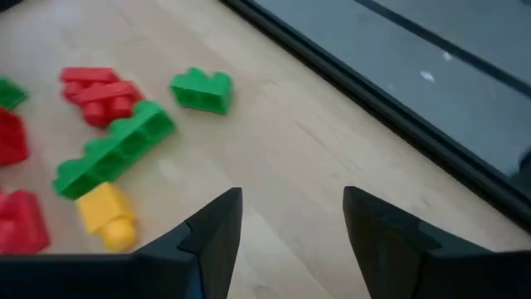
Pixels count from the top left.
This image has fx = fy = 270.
Prompt: Is the gripper's aim off the green two-stud block near (202, 91) by no more than 4.2 centimetres? Yes or no?
Response: No

Prompt: Quick one: fingertip distance to the small yellow block near (108, 214) in cm? Digits only.
Response: 19.7

Prompt: Distance from the end of the fingers to the red block near (13, 148), please. Give it in cm. Digits only.
Response: 33.9

Prompt: What's the approach distance from the fingertips to the green two-stud block near (202, 91) in cm? Digits only.
Response: 18.8

